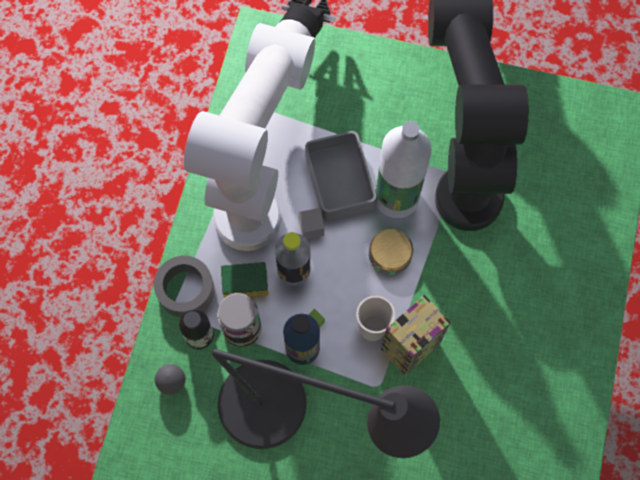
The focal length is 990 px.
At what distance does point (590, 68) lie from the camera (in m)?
2.975

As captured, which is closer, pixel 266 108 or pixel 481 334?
pixel 266 108

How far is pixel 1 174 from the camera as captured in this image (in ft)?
9.363

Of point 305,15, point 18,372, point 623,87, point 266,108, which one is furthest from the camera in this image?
point 623,87

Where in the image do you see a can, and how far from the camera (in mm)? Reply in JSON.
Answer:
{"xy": [390, 251], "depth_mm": 1894}

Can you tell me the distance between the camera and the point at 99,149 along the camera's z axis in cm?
288.1

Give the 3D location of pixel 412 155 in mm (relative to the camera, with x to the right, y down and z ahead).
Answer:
(160, -146, 1712)

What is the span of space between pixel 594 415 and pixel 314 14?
0.928 meters

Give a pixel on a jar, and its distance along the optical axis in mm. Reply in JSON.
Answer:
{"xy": [239, 320], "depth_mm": 1756}

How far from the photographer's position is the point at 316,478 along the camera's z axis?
1.787 m

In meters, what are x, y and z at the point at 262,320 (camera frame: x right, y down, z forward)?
(-0.110, 0.153, 1.884)

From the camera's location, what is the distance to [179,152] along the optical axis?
287.9cm

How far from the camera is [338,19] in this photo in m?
3.029

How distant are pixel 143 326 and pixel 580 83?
1.020 metres

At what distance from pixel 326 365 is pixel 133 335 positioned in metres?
0.990

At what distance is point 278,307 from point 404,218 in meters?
0.307

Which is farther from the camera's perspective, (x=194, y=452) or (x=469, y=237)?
(x=469, y=237)

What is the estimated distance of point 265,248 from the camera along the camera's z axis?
6.339 ft

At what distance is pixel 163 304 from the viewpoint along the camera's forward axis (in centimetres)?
184.4
